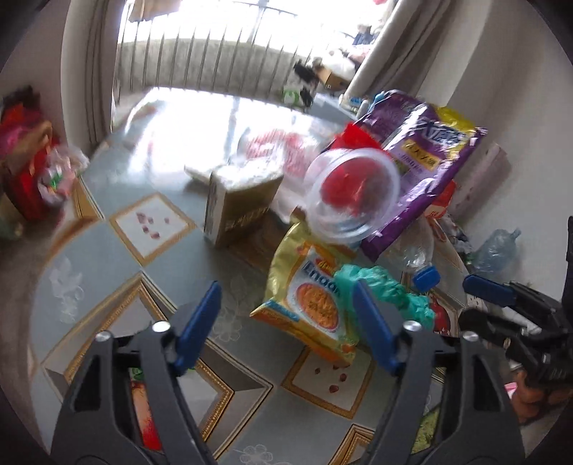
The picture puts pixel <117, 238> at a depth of 6.1 in.
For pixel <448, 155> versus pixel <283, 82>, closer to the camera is pixel <448, 155>.
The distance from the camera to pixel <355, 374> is 5.8 in.
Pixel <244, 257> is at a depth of 7.6 in.
